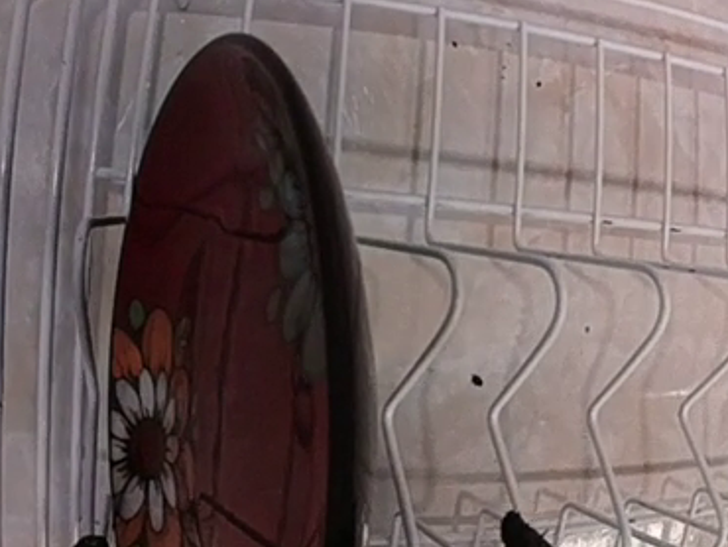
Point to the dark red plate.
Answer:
[239, 398]

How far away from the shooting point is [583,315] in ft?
0.828

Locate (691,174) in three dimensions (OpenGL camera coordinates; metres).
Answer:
(0.133, 0.038, -0.260)

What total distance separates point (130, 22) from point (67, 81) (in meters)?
0.029

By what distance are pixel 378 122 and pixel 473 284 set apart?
6.5cm

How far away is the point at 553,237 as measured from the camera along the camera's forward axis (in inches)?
9.77

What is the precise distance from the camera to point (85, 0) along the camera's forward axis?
211 mm

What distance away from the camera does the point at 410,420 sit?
24.1 centimetres

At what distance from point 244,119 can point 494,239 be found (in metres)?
0.155

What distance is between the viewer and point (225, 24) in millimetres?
221

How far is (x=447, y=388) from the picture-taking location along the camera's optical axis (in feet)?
0.798

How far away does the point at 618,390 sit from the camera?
10.14 inches

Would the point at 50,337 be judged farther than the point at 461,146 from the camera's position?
No

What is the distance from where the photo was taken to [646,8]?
253 millimetres

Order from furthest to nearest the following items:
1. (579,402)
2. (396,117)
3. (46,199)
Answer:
(579,402) → (396,117) → (46,199)

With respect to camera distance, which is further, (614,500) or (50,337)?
(614,500)

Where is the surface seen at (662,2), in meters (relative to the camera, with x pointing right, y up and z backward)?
(0.125, 0.108, -0.254)

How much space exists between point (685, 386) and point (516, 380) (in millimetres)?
80
